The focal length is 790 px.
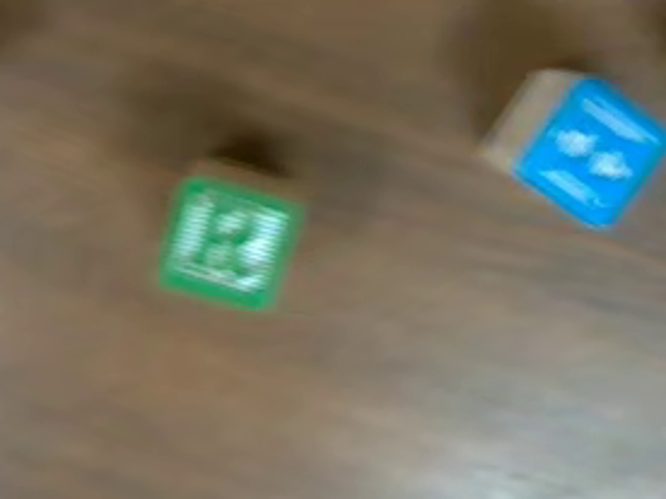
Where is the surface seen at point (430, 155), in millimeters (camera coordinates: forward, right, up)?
(229, 28, 28)

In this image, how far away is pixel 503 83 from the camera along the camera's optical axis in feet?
0.737

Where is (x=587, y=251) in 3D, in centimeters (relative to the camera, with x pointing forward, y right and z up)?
(24.1, 7.7, 0.0)

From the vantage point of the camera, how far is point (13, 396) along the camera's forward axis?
0.242m

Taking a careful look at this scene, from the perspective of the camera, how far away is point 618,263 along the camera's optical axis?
243mm

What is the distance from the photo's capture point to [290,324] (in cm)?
24.1

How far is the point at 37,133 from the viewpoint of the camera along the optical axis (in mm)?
220

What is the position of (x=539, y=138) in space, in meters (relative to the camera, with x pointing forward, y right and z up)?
(0.200, 0.053, 0.028)

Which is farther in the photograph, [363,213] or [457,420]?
[457,420]

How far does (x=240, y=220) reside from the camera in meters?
0.199

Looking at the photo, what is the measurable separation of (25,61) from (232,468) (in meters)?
0.140

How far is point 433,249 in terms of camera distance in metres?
0.237

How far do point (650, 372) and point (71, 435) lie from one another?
184 mm

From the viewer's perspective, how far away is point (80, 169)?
0.224m

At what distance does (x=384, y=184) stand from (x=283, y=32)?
0.173 feet

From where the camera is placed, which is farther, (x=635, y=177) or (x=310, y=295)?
(x=310, y=295)

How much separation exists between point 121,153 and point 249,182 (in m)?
0.040

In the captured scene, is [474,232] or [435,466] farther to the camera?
[435,466]

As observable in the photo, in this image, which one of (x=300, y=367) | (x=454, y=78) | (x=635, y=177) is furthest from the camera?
(x=300, y=367)

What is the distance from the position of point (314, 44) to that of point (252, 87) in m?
0.022

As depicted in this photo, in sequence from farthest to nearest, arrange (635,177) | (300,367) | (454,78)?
(300,367) → (454,78) → (635,177)

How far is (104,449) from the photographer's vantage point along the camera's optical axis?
249mm

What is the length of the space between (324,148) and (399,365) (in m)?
0.072
